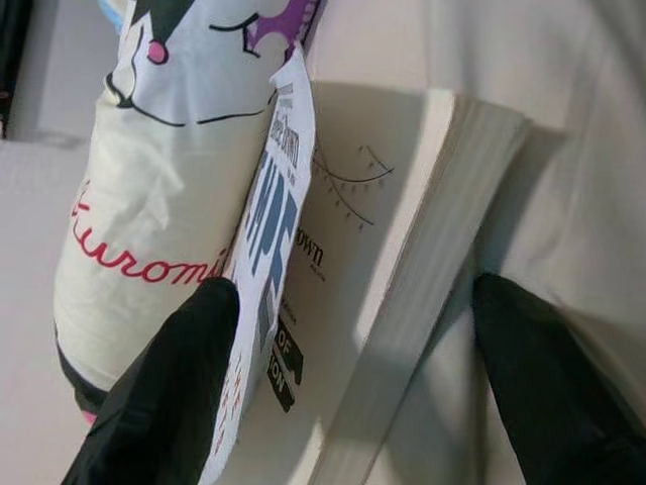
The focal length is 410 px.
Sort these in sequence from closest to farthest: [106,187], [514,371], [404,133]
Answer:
[514,371] → [404,133] → [106,187]

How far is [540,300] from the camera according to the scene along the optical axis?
0.089 meters

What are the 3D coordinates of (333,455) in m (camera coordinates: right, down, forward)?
(0.001, 0.053, 0.102)

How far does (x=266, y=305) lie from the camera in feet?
0.351

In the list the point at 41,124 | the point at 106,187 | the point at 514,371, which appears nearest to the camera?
the point at 514,371

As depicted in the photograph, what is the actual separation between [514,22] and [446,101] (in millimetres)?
43

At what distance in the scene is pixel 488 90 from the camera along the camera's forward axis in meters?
0.107

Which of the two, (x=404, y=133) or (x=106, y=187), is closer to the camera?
(x=404, y=133)

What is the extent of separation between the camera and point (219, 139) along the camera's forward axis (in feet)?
0.756

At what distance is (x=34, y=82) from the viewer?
0.811 meters

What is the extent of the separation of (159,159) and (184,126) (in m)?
0.026

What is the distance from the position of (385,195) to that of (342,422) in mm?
57

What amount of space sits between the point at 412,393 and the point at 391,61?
0.098 m

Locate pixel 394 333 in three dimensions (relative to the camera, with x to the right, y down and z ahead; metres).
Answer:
(0.016, 0.022, 0.097)

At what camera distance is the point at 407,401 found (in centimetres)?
10.4

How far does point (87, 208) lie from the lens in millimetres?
265

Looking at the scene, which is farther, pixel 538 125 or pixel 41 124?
pixel 41 124

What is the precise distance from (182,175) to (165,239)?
49 millimetres

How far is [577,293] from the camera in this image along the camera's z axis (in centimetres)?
9.0

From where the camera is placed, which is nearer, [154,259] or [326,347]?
[326,347]

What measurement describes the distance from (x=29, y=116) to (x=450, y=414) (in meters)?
0.967

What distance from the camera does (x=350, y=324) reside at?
0.103m

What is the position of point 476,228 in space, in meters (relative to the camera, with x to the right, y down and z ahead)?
(0.034, -0.003, 0.096)
